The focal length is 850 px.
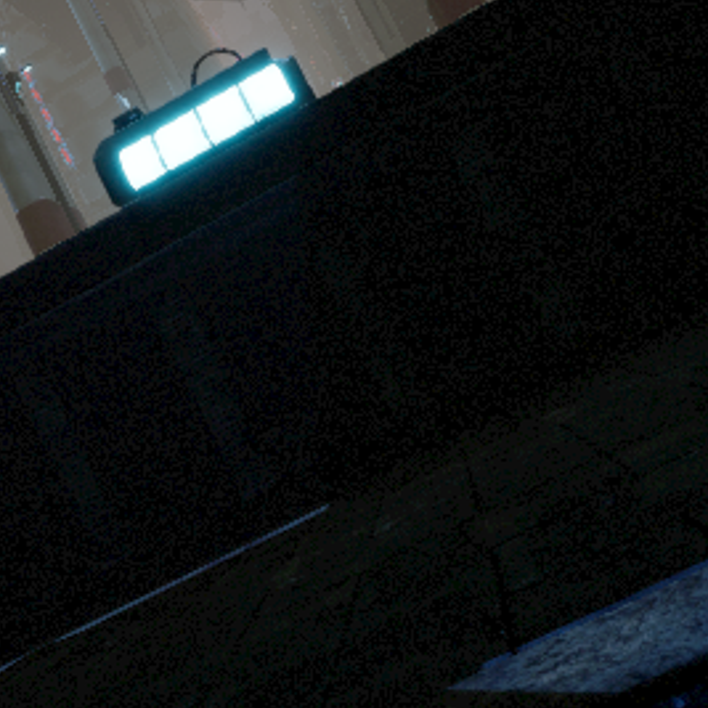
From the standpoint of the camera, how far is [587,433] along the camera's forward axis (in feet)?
10.1

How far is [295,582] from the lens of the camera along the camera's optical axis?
10.2ft

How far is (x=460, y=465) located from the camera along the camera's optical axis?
374 cm

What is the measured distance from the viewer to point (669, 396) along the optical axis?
3.01 meters

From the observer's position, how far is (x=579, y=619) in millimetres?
1605

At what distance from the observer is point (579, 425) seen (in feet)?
10.8

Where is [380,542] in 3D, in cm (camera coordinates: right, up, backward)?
(8, -64, -304)

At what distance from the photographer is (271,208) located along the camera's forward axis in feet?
15.0

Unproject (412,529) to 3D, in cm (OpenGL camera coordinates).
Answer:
(19, -58, -299)

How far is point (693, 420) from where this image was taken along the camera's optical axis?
2549mm

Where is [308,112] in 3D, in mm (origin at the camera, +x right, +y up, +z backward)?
(-269, 1379, -4676)

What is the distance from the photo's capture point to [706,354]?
3.41 meters
